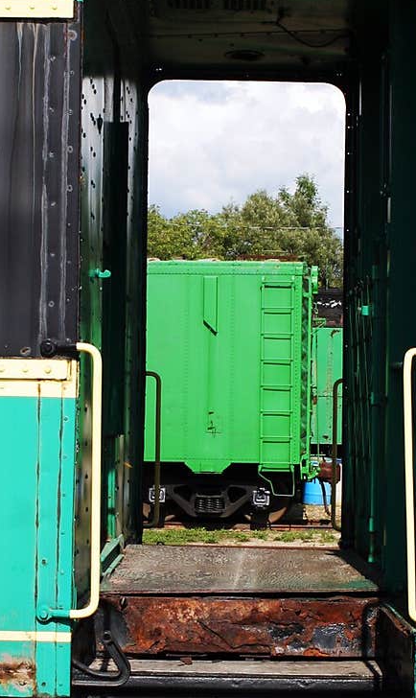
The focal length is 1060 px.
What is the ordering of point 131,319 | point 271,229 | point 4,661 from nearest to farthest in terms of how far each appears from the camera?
1. point 4,661
2. point 131,319
3. point 271,229

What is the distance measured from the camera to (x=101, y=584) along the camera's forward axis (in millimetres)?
3894

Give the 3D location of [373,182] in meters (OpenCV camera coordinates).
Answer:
(0.76, -0.77, 4.89)

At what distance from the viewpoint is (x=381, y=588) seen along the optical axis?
391 centimetres

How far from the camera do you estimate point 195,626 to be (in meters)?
3.61

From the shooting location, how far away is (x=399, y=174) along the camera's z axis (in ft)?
13.1

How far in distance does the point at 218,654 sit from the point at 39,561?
34.7 inches

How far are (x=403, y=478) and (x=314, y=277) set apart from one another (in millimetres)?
11820

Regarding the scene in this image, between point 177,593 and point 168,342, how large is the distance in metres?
11.4

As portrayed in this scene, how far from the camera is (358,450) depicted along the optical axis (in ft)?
16.7

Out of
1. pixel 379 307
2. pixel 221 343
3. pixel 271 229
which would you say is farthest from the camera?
pixel 271 229

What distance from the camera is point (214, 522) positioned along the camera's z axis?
15671 millimetres

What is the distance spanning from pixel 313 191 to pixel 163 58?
164ft

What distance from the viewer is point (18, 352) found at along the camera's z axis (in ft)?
10.2

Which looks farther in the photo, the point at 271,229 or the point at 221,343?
the point at 271,229

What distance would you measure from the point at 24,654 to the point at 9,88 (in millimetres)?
1654

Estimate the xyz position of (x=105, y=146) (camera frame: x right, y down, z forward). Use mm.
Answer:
(-447, -888, 4680)

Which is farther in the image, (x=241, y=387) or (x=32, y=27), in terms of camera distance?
(x=241, y=387)

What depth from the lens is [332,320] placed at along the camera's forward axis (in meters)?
19.1

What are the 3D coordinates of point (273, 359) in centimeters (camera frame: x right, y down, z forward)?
(93, 15, 1500)

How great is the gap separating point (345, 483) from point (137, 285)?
1.50m

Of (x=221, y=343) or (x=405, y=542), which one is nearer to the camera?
(x=405, y=542)

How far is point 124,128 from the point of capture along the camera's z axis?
5.15m
